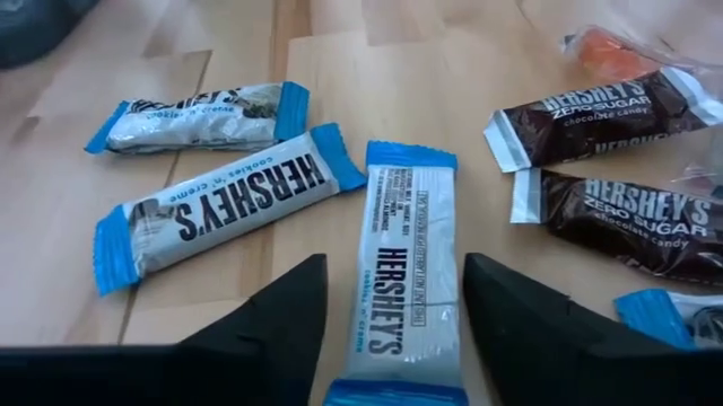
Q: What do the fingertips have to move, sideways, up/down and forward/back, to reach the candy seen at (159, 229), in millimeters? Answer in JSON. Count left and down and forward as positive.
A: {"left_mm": 77, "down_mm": -8, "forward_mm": 12}
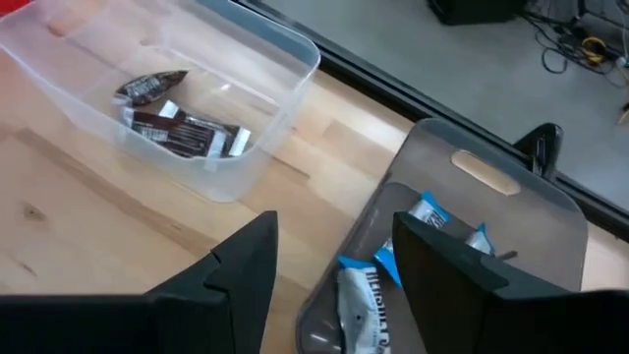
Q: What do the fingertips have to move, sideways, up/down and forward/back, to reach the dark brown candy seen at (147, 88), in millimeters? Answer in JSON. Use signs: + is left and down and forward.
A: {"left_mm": 156, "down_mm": -29, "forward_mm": 192}
